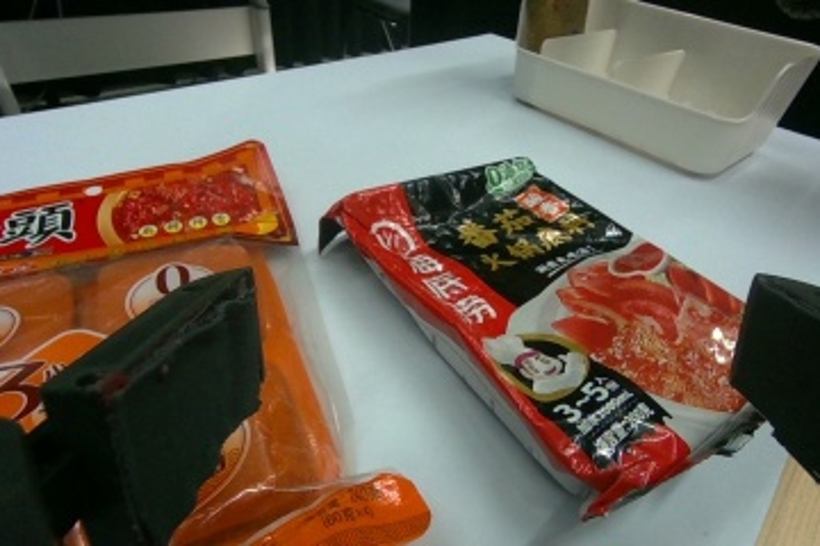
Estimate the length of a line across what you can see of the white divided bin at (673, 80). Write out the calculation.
True size ≈ 23.1 cm
Edge pixels: (518, 50), (783, 115)
Size in the image = sqrt((783 - 518)^2 + (115 - 50)^2) = 273 px
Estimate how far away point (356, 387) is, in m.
0.20
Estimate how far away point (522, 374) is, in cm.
17.9
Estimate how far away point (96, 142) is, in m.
0.34
